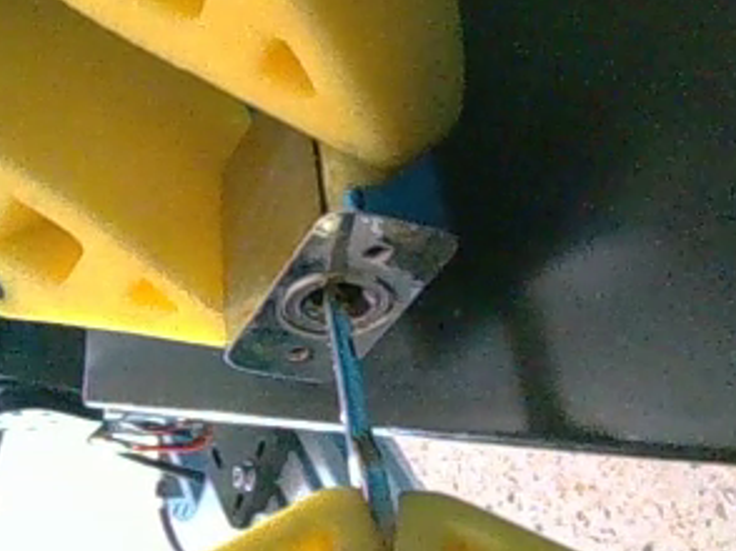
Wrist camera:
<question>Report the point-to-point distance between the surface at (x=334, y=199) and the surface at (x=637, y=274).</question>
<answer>approximately 2.9cm</answer>
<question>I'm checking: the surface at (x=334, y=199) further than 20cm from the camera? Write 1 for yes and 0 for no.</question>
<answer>0</answer>
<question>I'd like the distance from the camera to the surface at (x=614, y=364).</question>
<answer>approximately 9.6cm</answer>
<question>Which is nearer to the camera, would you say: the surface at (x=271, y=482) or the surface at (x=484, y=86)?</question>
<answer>the surface at (x=484, y=86)</answer>
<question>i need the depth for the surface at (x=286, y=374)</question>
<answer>approximately 11.0cm</answer>
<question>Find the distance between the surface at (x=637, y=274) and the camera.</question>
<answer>approximately 9.2cm</answer>
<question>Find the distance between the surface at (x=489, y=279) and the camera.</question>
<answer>approximately 10.8cm</answer>
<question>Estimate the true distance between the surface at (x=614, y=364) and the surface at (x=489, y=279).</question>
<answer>approximately 1.8cm</answer>
